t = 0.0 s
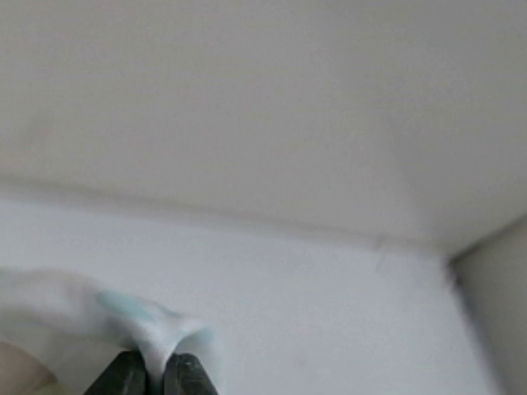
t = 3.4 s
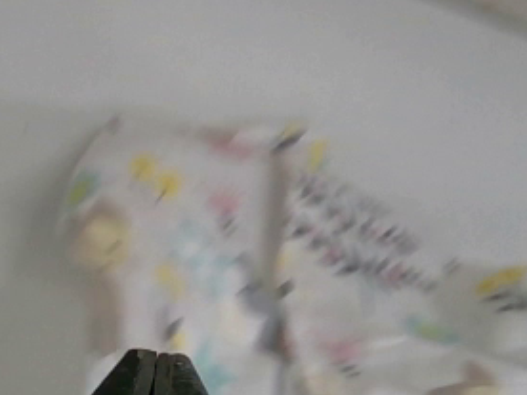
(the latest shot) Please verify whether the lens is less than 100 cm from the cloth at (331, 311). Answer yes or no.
Yes

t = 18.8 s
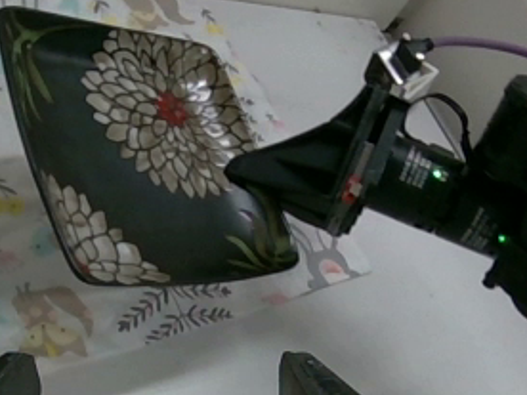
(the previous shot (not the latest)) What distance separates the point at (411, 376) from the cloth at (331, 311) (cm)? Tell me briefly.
6.0 cm or so.

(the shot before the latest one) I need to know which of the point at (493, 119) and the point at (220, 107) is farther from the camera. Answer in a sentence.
The point at (493, 119) is farther.

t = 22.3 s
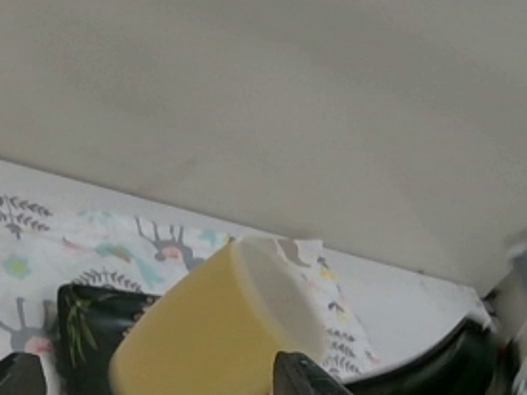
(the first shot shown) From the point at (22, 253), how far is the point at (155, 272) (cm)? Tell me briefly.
Approximately 9.9 cm.

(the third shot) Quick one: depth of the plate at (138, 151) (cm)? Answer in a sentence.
The plate at (138, 151) sits about 49.0 cm away.

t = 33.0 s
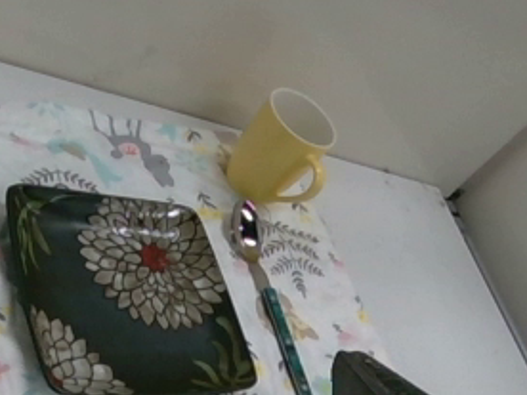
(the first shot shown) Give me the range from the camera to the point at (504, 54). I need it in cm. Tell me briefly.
Somewhere near 51.9 cm.

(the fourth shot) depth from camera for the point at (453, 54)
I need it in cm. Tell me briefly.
Close to 81.9 cm.

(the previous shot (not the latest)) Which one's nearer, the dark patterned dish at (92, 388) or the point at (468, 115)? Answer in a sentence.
I'd say the dark patterned dish at (92, 388).

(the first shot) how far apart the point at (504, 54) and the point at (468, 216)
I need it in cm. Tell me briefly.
About 25.7 cm, straight-line.

